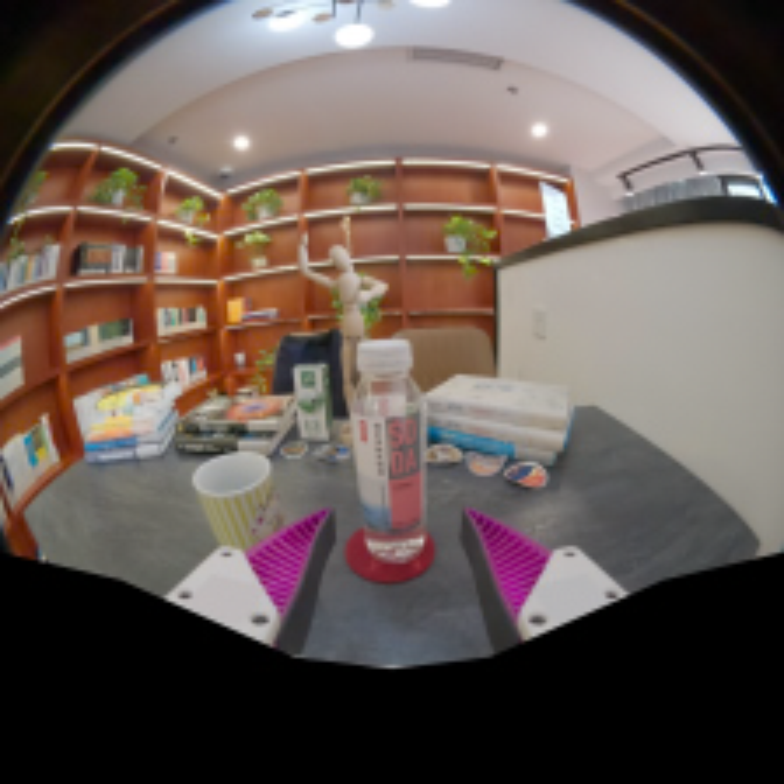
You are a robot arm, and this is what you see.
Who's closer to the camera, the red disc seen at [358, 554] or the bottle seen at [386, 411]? the bottle
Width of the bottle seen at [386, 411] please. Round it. 5 centimetres
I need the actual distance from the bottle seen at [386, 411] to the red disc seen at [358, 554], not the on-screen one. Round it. 16 centimetres
